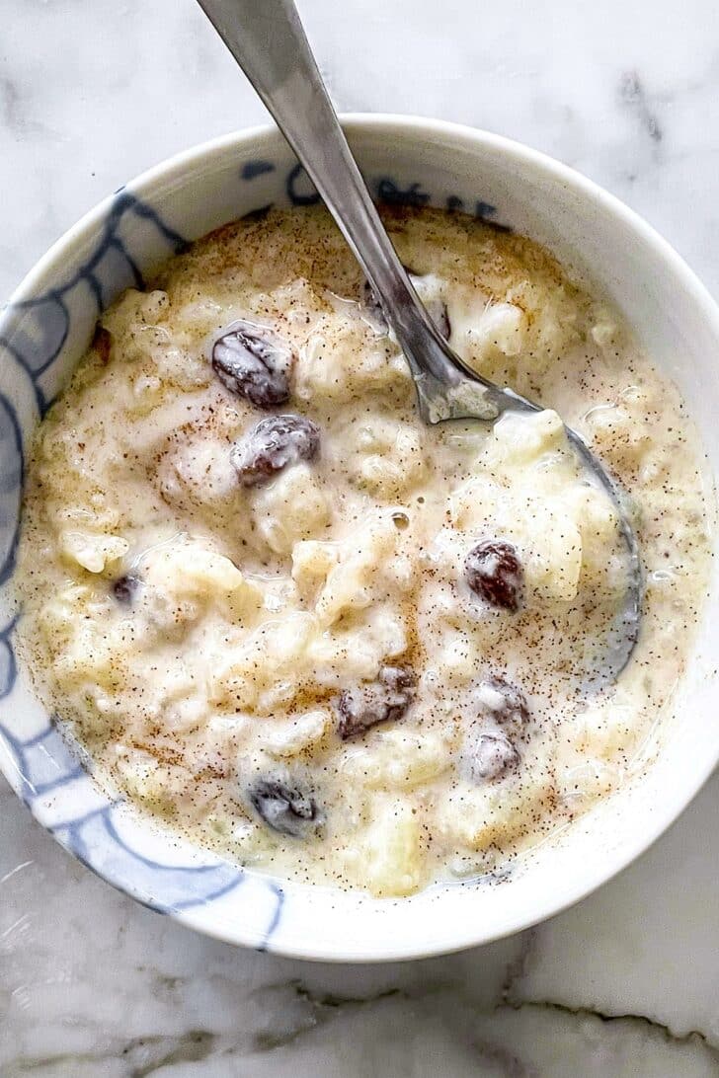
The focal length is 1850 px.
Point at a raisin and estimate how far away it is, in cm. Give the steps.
Location: (274, 447)
Edge pixels: (236, 469), (315, 424)
Span in pixels = √((315 − 236)² + (469 − 424)²) = 91 px
Actual span ≈ 1.5 cm
Distance from the camera = focal length × actual span / span in pixels = 1850 × 1.5 / 91 = 30.5 cm
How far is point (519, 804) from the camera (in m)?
0.32
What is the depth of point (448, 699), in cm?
31.7
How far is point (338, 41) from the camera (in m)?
0.34
